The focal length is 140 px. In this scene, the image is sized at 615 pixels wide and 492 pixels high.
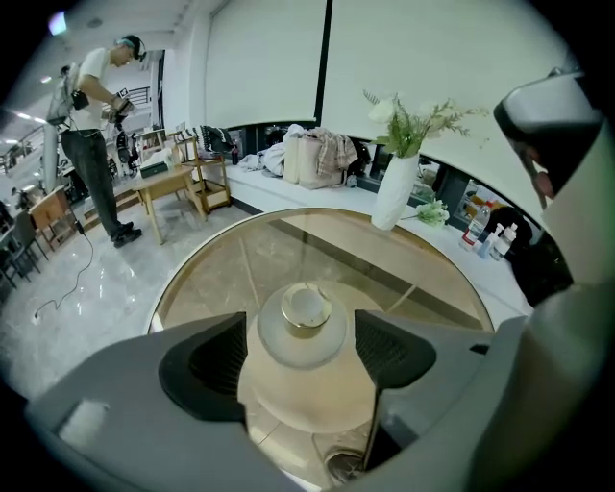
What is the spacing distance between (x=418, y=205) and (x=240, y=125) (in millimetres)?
1581

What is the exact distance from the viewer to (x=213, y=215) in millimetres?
1216

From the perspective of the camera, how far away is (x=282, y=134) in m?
1.073

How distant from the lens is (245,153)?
125.2 centimetres

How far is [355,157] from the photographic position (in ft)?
2.302

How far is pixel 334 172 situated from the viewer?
2.399 feet

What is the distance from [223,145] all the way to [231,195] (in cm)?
49.8

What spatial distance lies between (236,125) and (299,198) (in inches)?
43.22

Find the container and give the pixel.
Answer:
(304, 323)

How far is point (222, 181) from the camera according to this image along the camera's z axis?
1308mm

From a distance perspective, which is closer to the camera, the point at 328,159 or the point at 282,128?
the point at 328,159

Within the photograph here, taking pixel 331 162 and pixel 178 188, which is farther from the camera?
pixel 178 188

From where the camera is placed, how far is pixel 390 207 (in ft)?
1.004

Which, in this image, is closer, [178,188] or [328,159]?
[328,159]

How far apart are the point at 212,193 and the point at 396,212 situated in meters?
1.452

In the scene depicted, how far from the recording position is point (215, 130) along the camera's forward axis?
0.881 metres

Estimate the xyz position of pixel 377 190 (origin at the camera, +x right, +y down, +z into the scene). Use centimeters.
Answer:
(42.4, -32.1, 80.9)

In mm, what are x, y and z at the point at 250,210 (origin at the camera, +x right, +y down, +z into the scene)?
(-517, -294, 1247)
